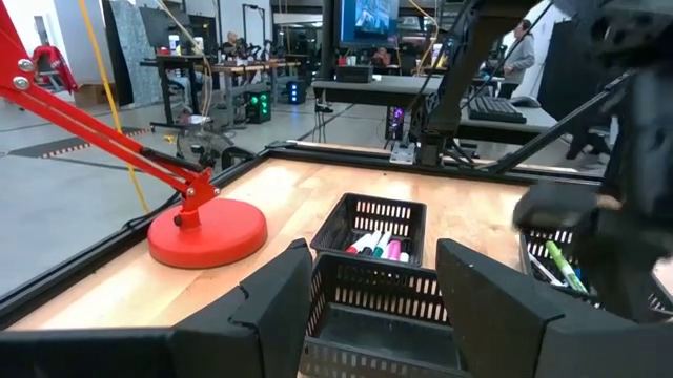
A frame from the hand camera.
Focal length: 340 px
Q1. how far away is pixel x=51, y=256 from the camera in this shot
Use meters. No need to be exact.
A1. Roughly 1.78 meters from the viewpoint.

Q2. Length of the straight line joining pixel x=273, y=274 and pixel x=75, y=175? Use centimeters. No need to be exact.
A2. Close to 355 centimeters.

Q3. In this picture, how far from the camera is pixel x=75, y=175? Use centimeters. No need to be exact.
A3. Estimated at 284 centimeters.

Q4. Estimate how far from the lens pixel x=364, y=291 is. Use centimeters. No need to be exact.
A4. It's roughly 33 centimeters from the lens.

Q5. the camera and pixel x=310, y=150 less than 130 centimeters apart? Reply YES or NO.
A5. YES

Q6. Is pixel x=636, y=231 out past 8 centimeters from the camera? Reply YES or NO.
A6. YES

